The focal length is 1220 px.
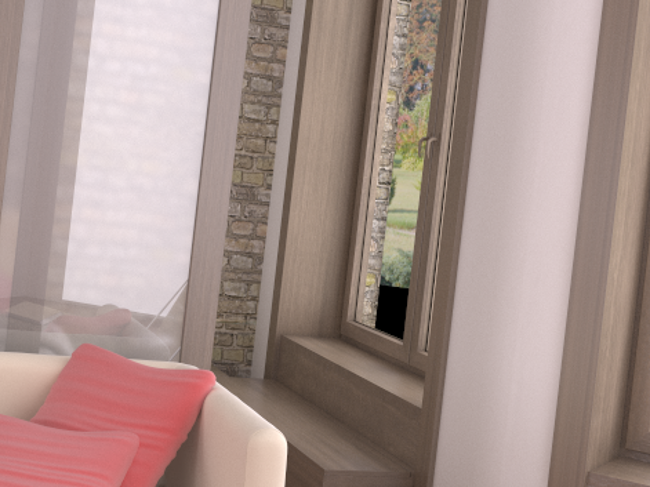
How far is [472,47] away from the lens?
4.67m

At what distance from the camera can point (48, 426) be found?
10.7 feet

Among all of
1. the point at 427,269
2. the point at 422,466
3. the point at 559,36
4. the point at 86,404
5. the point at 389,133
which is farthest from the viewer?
the point at 389,133

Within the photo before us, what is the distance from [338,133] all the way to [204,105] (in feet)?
9.06

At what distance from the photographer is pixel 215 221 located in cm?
385

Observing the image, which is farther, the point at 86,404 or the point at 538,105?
the point at 538,105

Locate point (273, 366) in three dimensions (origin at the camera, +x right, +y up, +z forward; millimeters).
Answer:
(-273, -648, 6524)

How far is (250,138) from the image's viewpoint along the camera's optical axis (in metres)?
6.81

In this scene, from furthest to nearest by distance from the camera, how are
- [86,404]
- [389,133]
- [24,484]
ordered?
[389,133], [86,404], [24,484]

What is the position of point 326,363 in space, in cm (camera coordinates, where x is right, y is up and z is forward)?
(0, -57, 588)

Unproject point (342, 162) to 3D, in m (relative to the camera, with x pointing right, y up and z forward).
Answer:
(0.09, 0.44, 6.55)

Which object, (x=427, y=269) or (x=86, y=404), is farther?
(x=427, y=269)

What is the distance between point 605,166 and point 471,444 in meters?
1.14

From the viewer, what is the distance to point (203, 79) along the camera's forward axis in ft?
12.5

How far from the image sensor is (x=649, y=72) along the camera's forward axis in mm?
4209

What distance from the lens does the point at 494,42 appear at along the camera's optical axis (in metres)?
4.56

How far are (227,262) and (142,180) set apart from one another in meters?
3.09

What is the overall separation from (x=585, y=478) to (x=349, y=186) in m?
2.78

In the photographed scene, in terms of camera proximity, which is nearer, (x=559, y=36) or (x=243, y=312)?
(x=559, y=36)

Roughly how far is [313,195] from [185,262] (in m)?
2.72

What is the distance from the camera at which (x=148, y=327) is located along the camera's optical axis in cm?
381

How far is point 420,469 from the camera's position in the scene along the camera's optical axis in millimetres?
4803

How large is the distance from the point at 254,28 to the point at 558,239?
10.1 feet
